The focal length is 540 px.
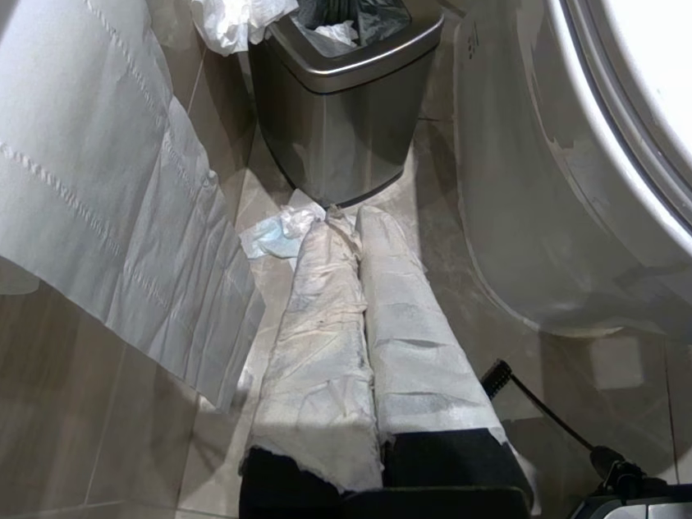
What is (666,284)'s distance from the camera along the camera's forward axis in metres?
0.382

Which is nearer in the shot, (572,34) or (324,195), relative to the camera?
(572,34)

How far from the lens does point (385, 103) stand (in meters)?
0.628

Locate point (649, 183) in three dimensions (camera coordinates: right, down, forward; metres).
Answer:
(0.189, -0.047, 0.350)

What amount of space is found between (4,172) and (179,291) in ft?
0.452

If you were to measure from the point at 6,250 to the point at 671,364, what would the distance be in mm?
816

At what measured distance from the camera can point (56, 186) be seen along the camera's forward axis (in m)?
0.148

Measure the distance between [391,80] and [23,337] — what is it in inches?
17.81

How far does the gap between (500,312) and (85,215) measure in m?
0.686

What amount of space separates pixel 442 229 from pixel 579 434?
328 millimetres

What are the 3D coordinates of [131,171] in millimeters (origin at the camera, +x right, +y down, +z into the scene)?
(-78, -32, 188)

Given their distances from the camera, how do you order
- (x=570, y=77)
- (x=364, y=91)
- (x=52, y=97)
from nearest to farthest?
1. (x=52, y=97)
2. (x=570, y=77)
3. (x=364, y=91)

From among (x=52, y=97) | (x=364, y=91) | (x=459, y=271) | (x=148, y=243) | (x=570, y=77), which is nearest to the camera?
(x=52, y=97)

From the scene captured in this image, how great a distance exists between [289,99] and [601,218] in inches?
14.46

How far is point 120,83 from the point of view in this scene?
0.555 feet

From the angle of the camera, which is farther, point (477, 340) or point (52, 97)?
point (477, 340)

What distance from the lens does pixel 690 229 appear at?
337mm

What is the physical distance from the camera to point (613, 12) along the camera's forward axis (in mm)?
370

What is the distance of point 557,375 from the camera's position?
0.730 metres

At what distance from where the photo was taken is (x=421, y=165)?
0.866 meters

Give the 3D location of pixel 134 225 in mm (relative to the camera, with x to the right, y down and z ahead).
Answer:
(-81, -13, 199)

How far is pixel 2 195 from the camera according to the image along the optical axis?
0.130 metres

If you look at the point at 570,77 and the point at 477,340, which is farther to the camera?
the point at 477,340
